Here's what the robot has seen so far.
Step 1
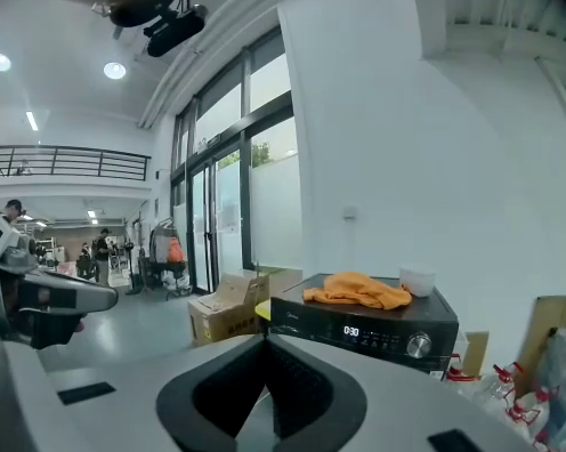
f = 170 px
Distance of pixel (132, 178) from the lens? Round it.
Along the camera's viewing axis, pixel (132, 178) is 11 feet out.

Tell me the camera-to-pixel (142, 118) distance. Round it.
From the viewpoint of this photo, pixel (142, 118) is 11 feet away.

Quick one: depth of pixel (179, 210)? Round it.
Along the camera's viewing axis, pixel (179, 210) is 11 feet out.

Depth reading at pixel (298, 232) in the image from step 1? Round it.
In camera coordinates, pixel (298, 232) in the image from step 1 has a depth of 6 feet.

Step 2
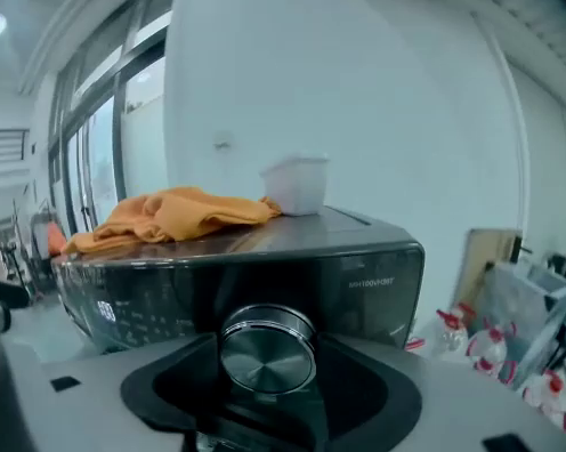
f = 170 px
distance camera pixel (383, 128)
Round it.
In this image, the depth of pixel (383, 128) is roughly 2 feet.

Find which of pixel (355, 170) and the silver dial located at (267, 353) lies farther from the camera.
Comparing the silver dial located at (267, 353) and pixel (355, 170), the more distant object is pixel (355, 170).

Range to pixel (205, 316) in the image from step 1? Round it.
The distance between the lens and pixel (205, 316) in the image from step 1 is 4 feet.

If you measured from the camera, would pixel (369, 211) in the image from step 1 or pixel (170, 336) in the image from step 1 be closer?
Of pixel (369, 211) in the image from step 1 and pixel (170, 336) in the image from step 1, the shallower in depth is pixel (369, 211) in the image from step 1.

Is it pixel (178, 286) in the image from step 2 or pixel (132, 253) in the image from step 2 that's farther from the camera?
For pixel (178, 286) in the image from step 2 versus pixel (132, 253) in the image from step 2, the deeper object is pixel (132, 253) in the image from step 2.

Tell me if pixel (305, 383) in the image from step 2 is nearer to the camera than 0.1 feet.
no

